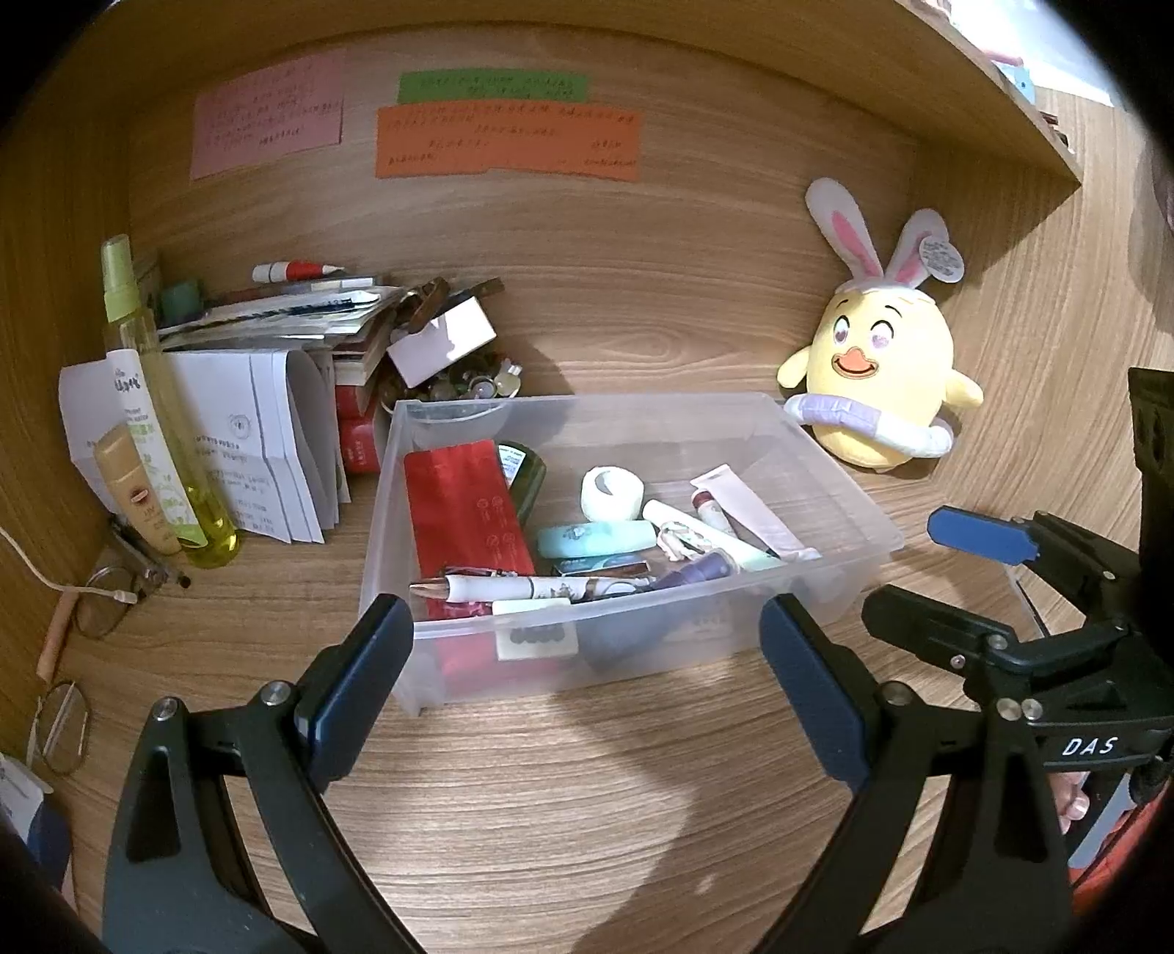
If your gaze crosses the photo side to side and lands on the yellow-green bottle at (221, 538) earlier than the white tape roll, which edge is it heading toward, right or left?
right
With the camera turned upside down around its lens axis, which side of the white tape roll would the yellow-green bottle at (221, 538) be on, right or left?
right
